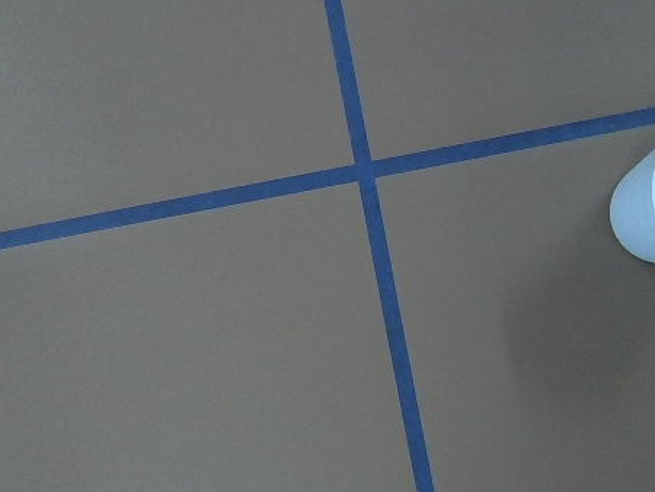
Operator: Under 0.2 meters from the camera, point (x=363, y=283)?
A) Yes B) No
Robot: B)
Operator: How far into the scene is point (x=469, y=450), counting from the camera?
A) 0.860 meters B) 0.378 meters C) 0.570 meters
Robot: B)
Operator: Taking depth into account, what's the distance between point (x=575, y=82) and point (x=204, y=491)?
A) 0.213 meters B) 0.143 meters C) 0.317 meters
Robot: C)
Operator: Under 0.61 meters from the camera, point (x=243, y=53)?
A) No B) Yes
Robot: B)
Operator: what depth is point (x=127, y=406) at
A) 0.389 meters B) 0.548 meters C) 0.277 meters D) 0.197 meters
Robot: A)
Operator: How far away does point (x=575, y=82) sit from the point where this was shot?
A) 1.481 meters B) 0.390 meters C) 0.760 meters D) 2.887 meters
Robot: B)
